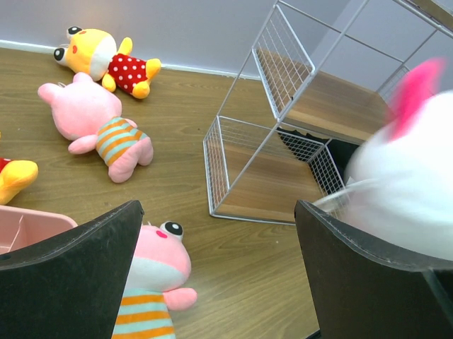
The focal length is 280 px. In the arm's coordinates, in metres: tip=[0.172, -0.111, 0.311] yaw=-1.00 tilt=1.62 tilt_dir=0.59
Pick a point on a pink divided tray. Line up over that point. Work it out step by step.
Pink divided tray: pixel (24, 227)
Going straight down, the gripper lands at: (136, 319)
Offset right in the image ≈ -0.148 m
Offset up in the image ≈ 0.083 m
Image right, in the arm's axes = (cos(yaw), sin(yaw)) = (cos(-1.00), sin(-1.00)) = (0.540, -0.841)
Image up, in the arm's axes = (-sin(yaw), cos(yaw)) = (0.841, 0.540)
Move = offset right · image right + offset up · image up = -0.148 · (0.540, -0.841) + 0.083 · (0.841, 0.540) = (-0.010, 0.169) m
Target = tip + move = (0.172, -0.111) + (-0.010, 0.169) = (0.162, 0.058) m
Length of the move = √((-0.010)² + 0.169²) = 0.169 m
Lined up already (within 0.02 m)? 0.169 ≥ 0.02, so no
